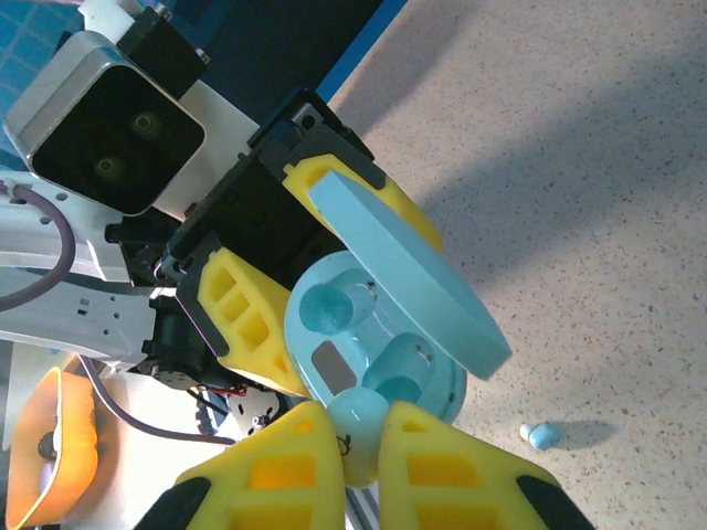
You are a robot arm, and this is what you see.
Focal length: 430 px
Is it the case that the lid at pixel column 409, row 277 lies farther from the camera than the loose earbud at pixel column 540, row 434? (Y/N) N.
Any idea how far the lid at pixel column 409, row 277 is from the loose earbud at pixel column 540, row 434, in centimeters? ~27.7 cm.
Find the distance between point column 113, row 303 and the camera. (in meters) ~0.395 m.
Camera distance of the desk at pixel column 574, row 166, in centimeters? ~37.8 cm.
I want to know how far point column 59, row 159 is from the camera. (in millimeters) ~120 mm.
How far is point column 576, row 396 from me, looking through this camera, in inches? ~12.3 in.
